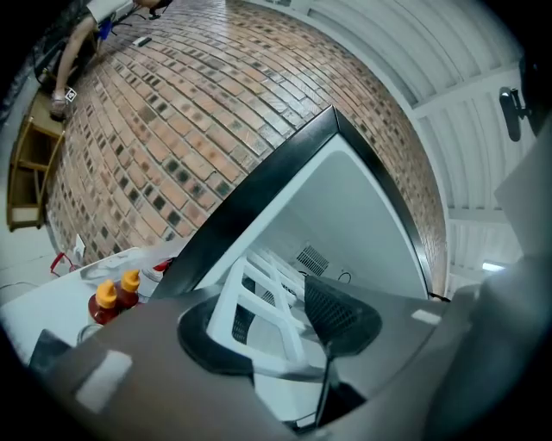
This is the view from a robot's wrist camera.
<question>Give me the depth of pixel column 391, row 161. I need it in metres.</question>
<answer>0.552</answer>
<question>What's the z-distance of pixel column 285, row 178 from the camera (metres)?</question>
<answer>0.080</answer>
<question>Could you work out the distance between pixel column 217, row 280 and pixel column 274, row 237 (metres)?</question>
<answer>0.221</answer>
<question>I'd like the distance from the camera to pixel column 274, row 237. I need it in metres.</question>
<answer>0.293</answer>
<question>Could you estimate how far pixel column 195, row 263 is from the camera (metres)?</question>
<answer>0.071</answer>
